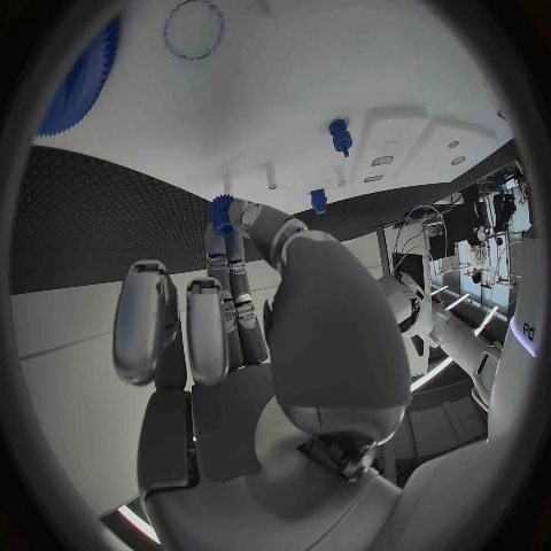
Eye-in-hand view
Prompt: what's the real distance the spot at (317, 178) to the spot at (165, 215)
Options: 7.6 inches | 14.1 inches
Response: 7.6 inches

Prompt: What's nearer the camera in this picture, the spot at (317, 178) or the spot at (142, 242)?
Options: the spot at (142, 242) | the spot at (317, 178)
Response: the spot at (317, 178)

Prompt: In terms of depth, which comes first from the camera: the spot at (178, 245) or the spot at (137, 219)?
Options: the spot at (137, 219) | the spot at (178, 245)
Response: the spot at (137, 219)

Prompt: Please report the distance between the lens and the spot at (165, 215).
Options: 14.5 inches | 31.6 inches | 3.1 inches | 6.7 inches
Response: 6.7 inches

